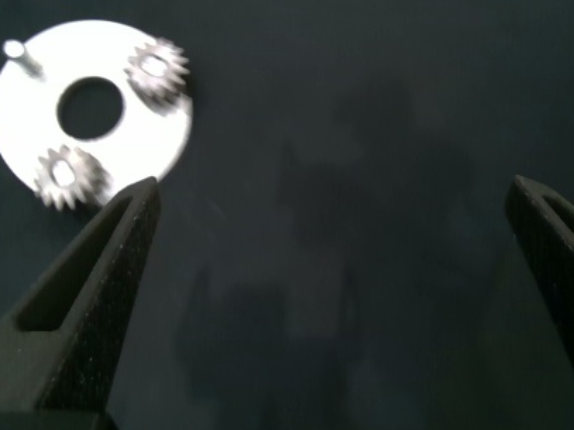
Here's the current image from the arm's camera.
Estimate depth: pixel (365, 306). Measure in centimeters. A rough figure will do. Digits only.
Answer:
33
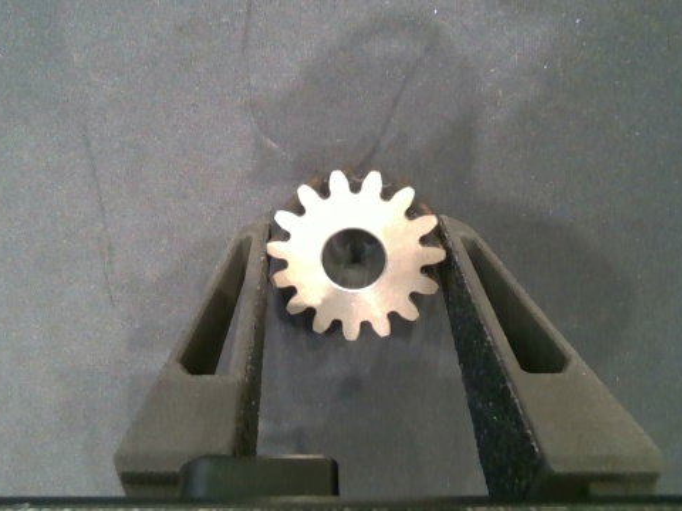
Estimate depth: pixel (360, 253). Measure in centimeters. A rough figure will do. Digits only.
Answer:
12
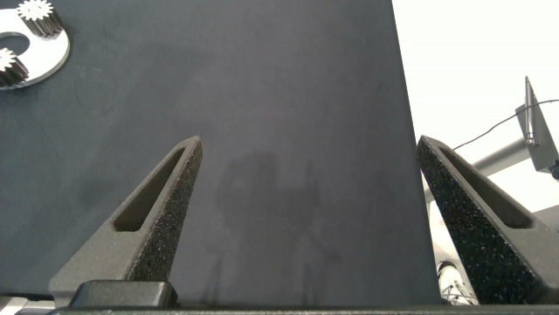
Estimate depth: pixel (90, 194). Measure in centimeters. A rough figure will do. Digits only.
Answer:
33
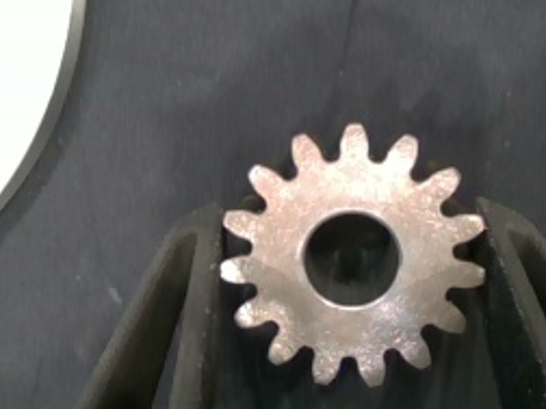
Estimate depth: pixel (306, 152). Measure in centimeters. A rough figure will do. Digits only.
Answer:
11
